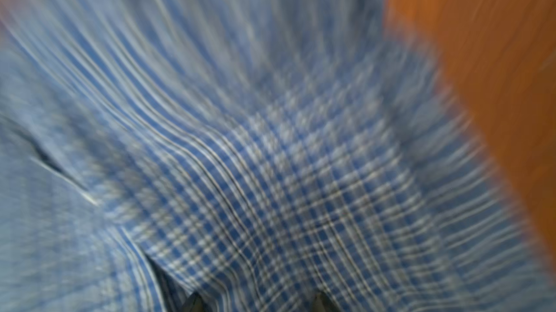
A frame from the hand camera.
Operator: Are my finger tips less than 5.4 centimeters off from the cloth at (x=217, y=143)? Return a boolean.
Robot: false
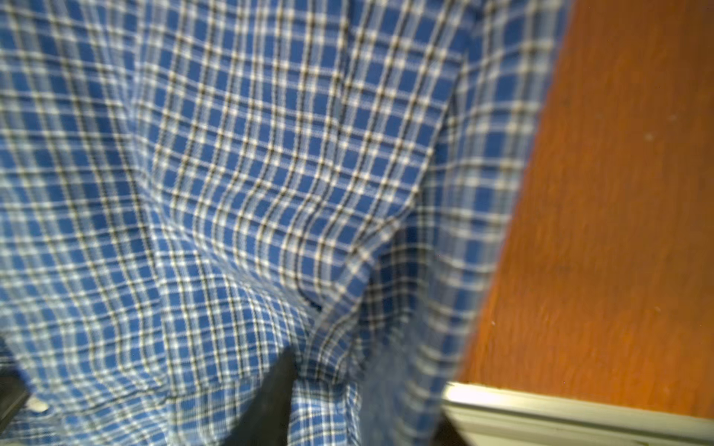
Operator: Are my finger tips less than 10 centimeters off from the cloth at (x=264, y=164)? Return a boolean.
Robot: true
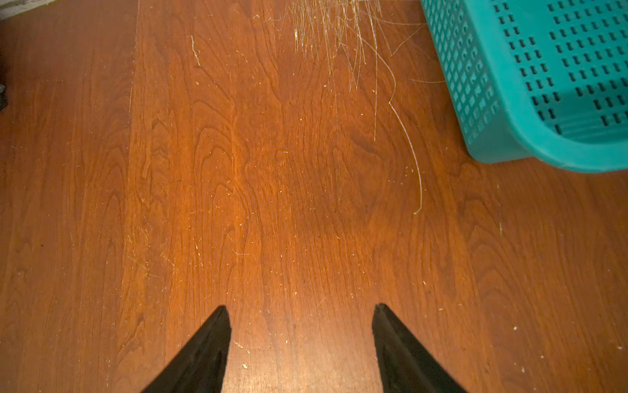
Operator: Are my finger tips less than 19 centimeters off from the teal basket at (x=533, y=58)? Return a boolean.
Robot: false
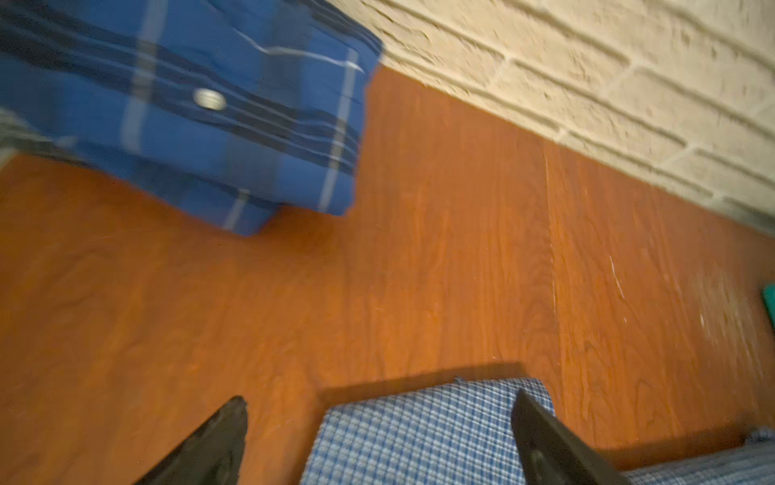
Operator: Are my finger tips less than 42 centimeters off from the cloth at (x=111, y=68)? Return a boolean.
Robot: true
